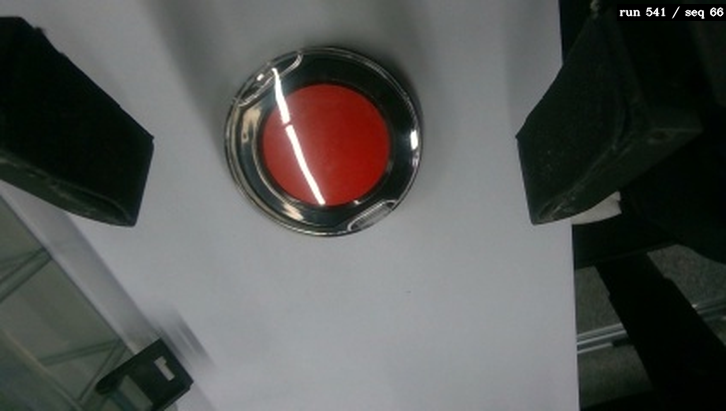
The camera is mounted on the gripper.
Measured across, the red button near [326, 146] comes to 40 millimetres.
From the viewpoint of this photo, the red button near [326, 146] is 118 millimetres away.
